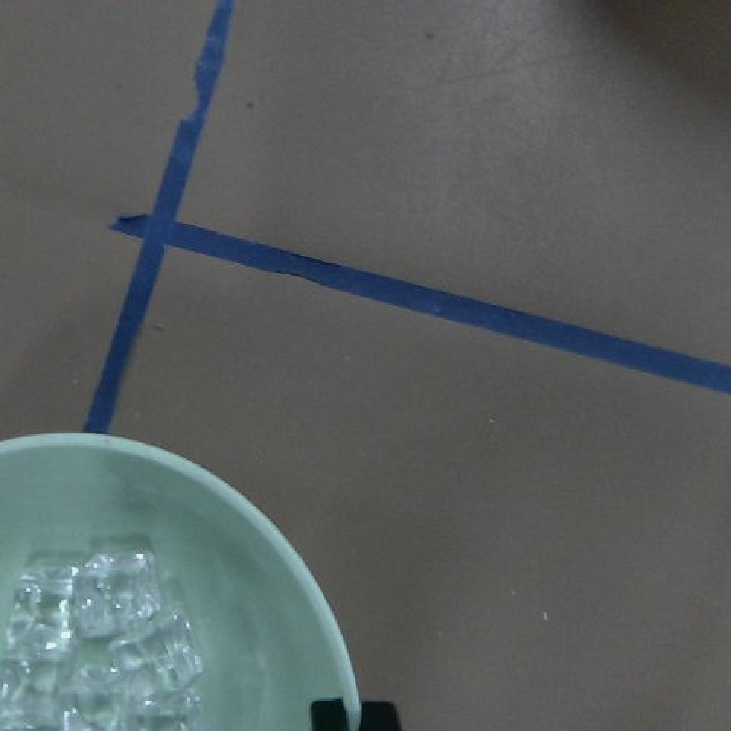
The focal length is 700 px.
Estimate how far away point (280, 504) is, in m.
0.266
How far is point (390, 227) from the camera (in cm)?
26.9
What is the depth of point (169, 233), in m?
0.277
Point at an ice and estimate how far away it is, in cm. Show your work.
Position in the image: (118, 593)
Opposite edges: (75, 596), (159, 593)
Apparent size = √((159 − 75)² + (596 − 593)²) = 84 px
True size ≈ 2.6 cm
Depth = focal length × true size ÷ apparent size = 700 × 2.6 ÷ 84 = 21.7 cm
